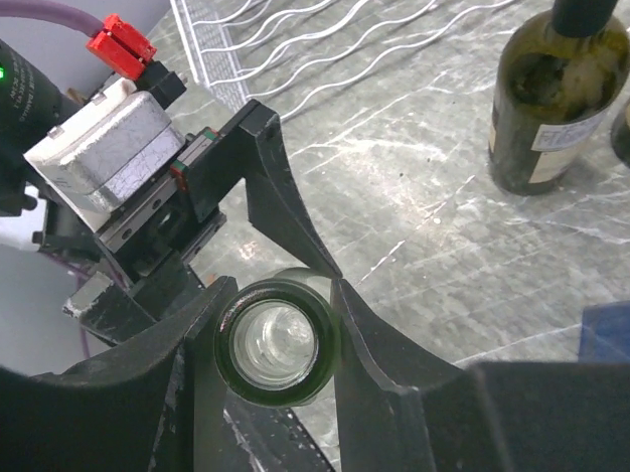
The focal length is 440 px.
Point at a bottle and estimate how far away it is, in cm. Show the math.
Location: (565, 63)
Endpoints: (502, 52), (604, 115)
Span in the image = √((604 - 502)² + (115 - 52)²) = 120 px
Actual span ≈ 7.4 cm
Distance from the camera = focal length × actual span / span in the image = 440 × 7.4 / 120 = 27.1 cm
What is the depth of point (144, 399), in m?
0.060
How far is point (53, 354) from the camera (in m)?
0.613
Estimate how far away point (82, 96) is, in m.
0.720
